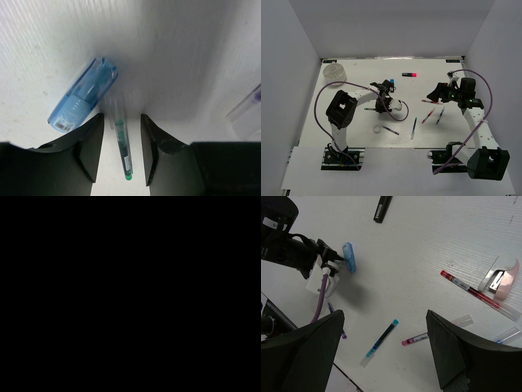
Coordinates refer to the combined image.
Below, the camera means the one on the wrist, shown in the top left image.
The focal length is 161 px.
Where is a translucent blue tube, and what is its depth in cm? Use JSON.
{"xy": [83, 100], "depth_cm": 12.5}
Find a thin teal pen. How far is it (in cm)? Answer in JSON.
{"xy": [123, 153], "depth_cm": 17.6}
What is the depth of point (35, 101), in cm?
14.4
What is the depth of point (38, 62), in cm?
12.0
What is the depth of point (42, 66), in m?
0.121
